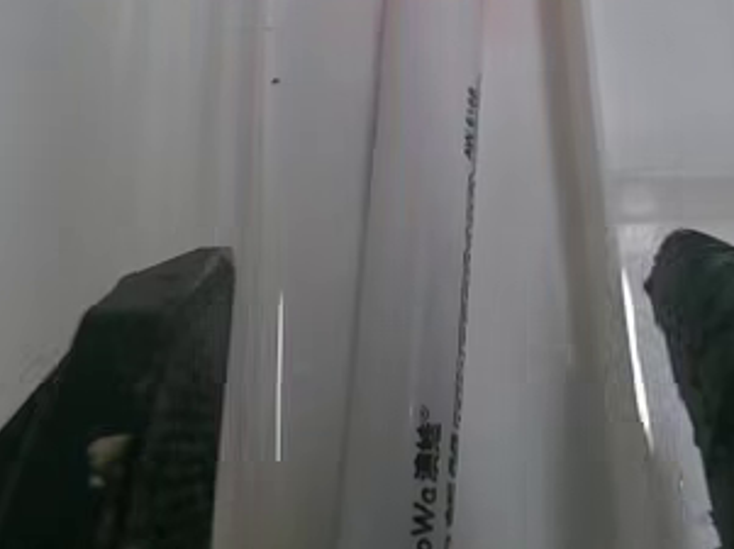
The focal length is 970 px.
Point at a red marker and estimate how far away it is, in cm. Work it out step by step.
Location: (418, 337)
Endpoints: (354, 349), (463, 359)
Size in pixels = √((463 − 354)² + (359 − 349)²) = 109 px
True size ≈ 1.5 cm
Depth = focal length × true size ÷ size in pixels = 970 × 1.5 ÷ 109 = 13.3 cm
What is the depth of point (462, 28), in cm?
14.4
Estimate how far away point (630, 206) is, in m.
0.14
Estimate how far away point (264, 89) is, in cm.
14.6
